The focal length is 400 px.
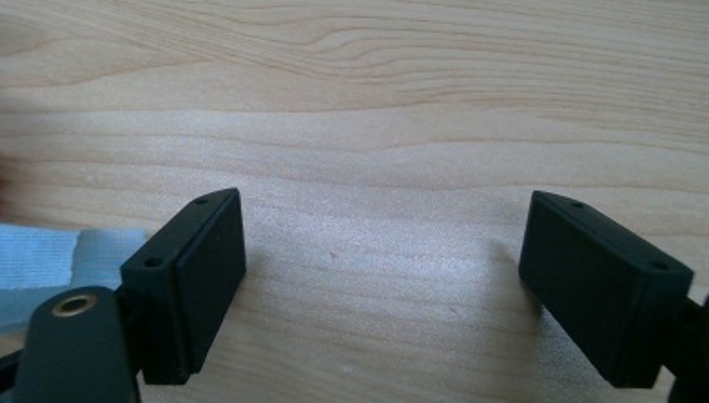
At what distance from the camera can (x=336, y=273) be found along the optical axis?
0.332ft

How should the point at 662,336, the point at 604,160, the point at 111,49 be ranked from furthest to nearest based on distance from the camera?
the point at 111,49 → the point at 604,160 → the point at 662,336

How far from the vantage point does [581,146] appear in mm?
121

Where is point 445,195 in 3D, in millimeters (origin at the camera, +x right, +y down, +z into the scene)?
(26, -2, 112)

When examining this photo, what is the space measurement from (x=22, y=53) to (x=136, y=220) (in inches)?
3.43

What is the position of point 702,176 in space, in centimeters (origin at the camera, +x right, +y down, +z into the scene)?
(10.3, -0.7, 11.6)

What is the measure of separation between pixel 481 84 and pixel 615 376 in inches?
3.78

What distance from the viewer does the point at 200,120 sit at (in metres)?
0.124

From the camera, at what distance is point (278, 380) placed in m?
0.089

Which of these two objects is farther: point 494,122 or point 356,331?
point 494,122

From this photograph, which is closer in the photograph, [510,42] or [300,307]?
[300,307]

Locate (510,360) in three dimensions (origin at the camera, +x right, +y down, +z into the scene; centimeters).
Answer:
(3.6, 3.7, 9.2)

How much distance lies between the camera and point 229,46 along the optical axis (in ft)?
0.461

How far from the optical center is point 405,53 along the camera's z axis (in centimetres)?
14.0

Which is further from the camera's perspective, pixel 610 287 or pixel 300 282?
pixel 300 282

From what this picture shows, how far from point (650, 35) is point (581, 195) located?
3.19 inches

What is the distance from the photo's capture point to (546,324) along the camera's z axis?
96 mm

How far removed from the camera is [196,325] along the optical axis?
0.217 feet

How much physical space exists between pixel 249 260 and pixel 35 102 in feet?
0.308

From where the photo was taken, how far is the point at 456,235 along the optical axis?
107 millimetres

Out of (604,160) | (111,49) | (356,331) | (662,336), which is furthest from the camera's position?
(111,49)

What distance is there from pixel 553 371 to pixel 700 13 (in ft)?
0.503
